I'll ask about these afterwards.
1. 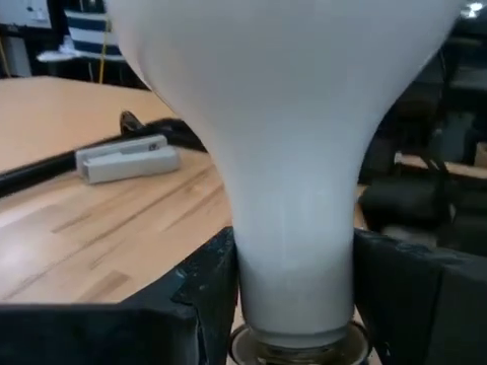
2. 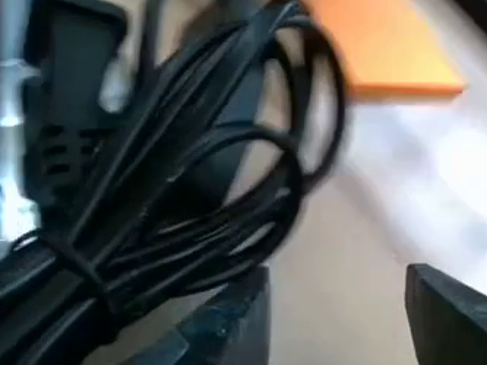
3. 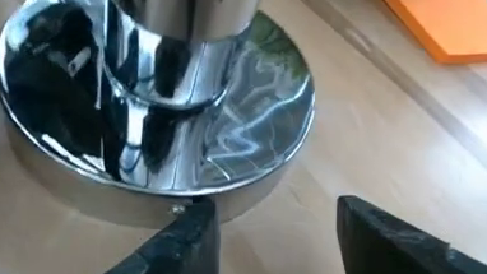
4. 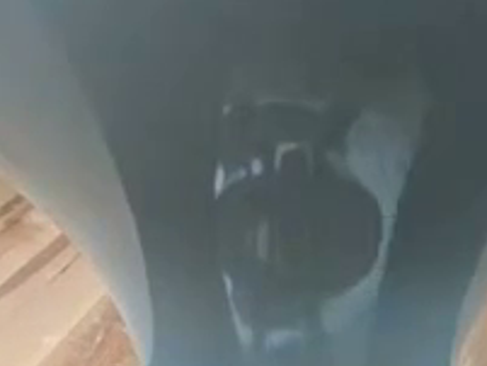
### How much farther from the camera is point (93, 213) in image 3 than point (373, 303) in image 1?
0.026 m

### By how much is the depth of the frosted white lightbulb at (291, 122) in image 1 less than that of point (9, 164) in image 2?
0.035 m

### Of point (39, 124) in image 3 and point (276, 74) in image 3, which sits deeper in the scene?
point (276, 74) in image 3

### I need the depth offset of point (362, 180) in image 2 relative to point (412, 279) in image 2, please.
0.068 m

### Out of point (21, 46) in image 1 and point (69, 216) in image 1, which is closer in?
point (69, 216) in image 1

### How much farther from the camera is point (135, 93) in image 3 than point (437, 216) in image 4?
0.048 m

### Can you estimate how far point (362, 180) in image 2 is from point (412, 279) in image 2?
0.071 m

